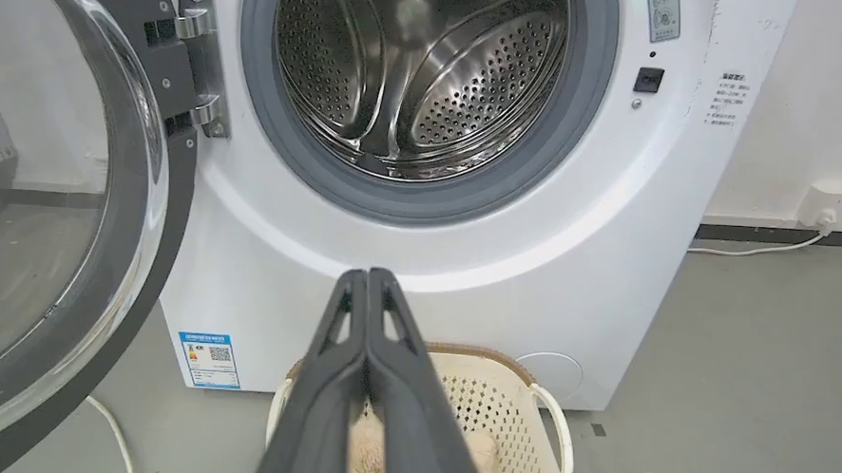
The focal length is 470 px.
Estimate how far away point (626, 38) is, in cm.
40.1
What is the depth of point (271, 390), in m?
0.664
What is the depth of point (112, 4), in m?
0.313
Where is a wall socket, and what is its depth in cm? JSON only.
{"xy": [832, 198], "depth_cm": 99.8}
